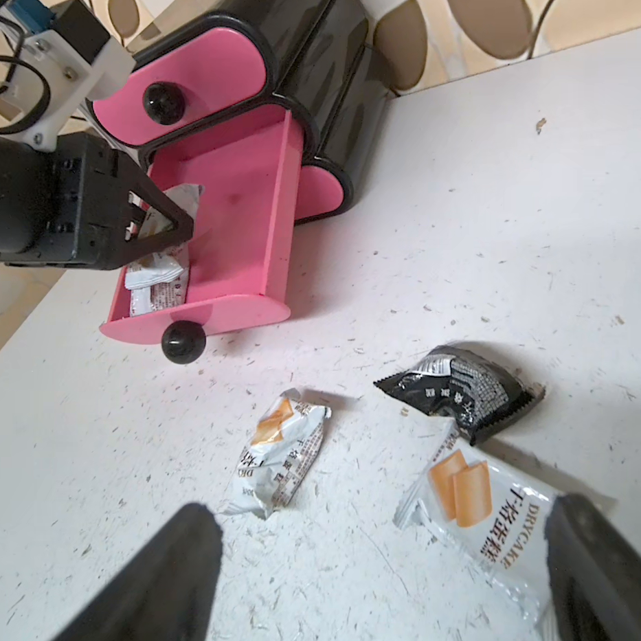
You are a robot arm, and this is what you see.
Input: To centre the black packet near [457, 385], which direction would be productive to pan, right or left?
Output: Right.
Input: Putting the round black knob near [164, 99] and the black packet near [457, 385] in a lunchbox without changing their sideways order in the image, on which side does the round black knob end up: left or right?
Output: Left.
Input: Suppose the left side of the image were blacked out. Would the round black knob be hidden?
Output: Yes.
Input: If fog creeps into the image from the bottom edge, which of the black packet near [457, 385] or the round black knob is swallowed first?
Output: The black packet.
